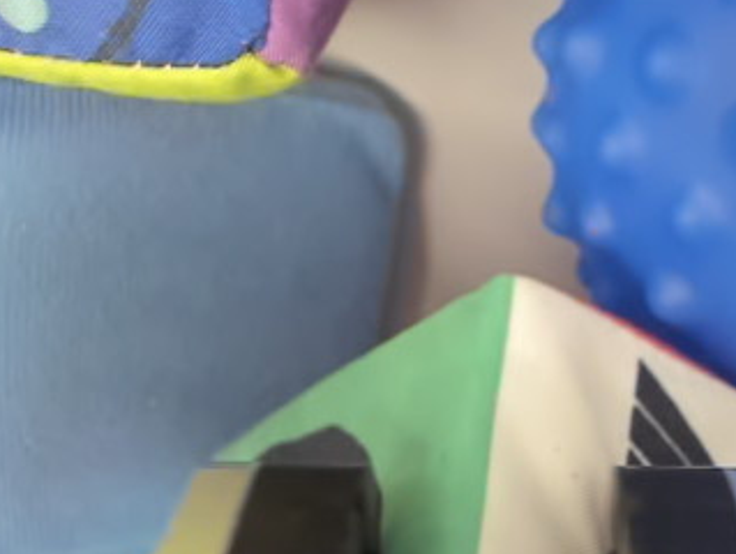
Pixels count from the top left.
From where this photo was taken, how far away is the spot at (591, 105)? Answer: 12.1 cm
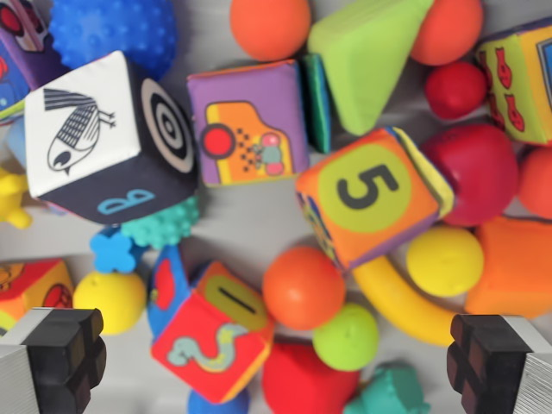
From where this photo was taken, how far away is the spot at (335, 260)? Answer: 33.0 cm
